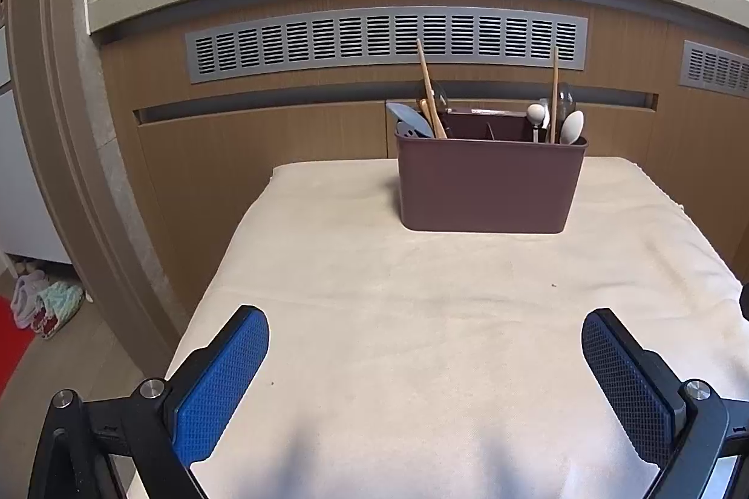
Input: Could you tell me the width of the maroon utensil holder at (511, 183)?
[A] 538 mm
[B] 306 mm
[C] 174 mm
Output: [C] 174 mm
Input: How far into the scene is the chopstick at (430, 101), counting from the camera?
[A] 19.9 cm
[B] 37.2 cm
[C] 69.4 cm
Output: [B] 37.2 cm
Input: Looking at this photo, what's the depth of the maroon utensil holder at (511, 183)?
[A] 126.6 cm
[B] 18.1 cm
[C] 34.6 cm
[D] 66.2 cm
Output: [C] 34.6 cm
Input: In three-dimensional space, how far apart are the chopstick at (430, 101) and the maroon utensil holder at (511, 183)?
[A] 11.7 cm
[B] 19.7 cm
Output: [A] 11.7 cm
